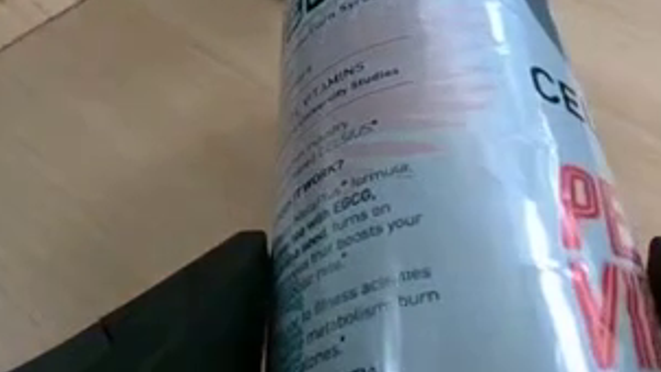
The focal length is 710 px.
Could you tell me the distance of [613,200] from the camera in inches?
3.67

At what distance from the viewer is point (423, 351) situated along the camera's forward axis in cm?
7.6

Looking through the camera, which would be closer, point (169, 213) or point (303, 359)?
point (303, 359)

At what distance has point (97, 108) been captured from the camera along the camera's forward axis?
19.5 centimetres

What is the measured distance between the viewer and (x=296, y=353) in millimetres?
86

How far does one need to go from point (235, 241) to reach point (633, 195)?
3.78 inches

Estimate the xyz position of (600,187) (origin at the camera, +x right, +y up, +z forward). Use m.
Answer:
(0.036, 0.000, 0.092)

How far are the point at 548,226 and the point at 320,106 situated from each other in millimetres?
38

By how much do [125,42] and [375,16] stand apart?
12.4 cm

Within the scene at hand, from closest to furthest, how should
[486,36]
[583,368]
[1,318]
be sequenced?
1. [583,368]
2. [486,36]
3. [1,318]

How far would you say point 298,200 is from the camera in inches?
3.88

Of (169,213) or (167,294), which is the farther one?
(169,213)

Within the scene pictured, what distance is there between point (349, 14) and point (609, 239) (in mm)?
52

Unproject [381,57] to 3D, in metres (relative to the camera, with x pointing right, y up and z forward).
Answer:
(0.008, 0.018, 0.101)

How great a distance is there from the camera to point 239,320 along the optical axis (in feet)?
0.30

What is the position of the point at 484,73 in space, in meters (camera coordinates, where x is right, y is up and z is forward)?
(0.022, 0.016, 0.097)

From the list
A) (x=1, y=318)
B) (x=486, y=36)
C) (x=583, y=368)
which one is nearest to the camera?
(x=583, y=368)

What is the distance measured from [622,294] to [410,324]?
0.03m

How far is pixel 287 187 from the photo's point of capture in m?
0.10

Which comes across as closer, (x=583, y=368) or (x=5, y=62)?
(x=583, y=368)

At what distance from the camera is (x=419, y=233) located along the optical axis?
84 mm

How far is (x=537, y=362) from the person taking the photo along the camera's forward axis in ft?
0.24

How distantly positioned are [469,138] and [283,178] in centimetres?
3.0
